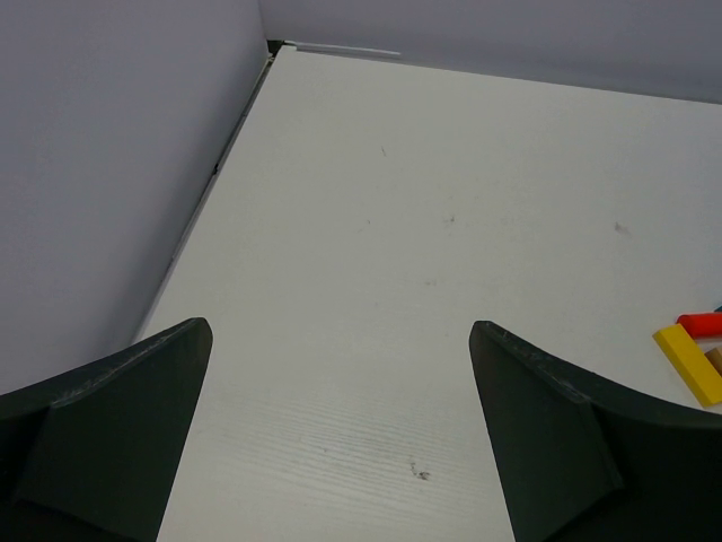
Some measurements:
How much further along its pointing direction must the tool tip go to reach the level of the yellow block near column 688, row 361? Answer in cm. About 11.6 cm.
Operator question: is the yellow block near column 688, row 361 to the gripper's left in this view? no
